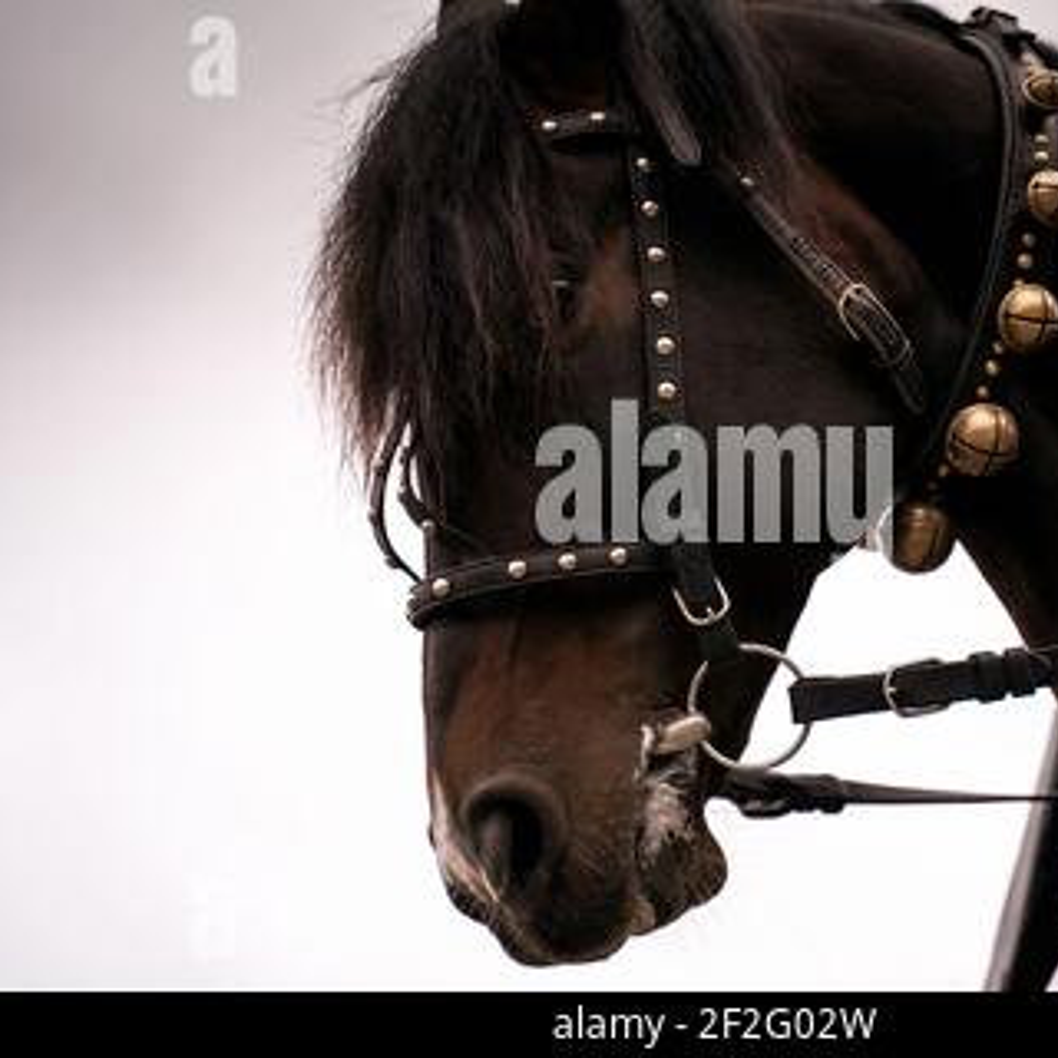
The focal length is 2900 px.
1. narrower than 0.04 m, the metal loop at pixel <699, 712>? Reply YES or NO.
NO
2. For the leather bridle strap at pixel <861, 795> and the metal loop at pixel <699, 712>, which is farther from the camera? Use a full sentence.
Of the leather bridle strap at pixel <861, 795> and the metal loop at pixel <699, 712>, the more remote from the camera is the leather bridle strap.
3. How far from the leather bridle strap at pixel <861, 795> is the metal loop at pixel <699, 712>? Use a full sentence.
The direct distance between the metal loop at pixel <699, 712> and the leather bridle strap at pixel <861, 795> works out to 0.29 m.
